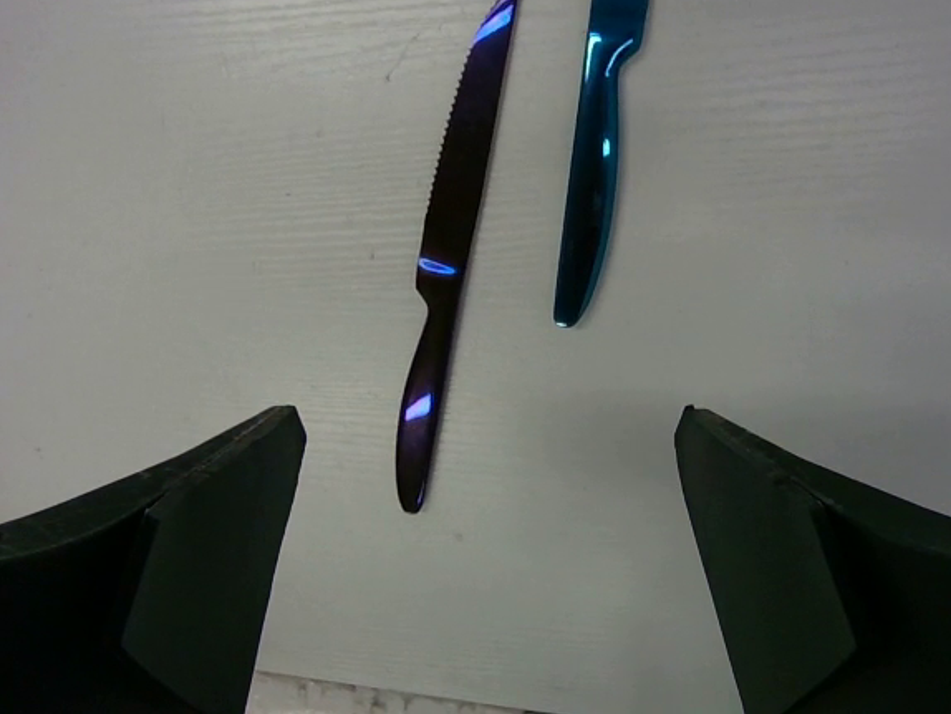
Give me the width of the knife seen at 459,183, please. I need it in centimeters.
2 cm or so.

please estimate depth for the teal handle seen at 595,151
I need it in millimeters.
Estimated at 234 mm.

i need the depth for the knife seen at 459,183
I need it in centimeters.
Roughly 25 cm from the viewpoint.

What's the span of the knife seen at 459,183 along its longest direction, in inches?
It's about 8 in long.

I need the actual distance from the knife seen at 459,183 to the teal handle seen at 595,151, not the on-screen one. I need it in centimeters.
They're about 5 cm apart.

